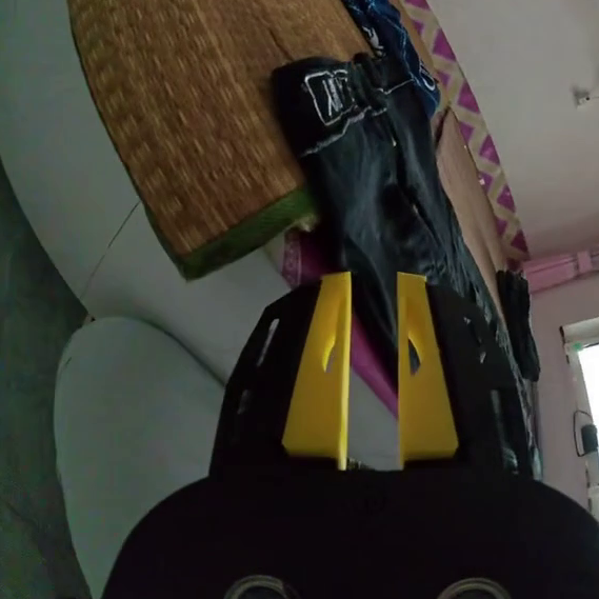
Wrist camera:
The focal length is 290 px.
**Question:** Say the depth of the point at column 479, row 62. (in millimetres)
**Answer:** Approximately 1460 mm.

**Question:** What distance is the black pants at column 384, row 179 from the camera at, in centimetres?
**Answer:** Approximately 37 cm.

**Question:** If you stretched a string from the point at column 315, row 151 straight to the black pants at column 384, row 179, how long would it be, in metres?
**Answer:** Approximately 0.18 m.

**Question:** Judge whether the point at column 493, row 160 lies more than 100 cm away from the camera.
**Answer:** Yes.

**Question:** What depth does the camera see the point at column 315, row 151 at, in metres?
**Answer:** Approximately 0.24 m.

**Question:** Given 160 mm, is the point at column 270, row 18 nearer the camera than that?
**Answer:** No.

